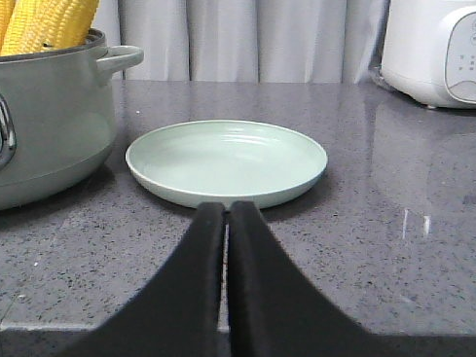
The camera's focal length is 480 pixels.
Give the along-axis distance from the fingertip plane to the green plate at <227, 160>. -> 35.3 centimetres
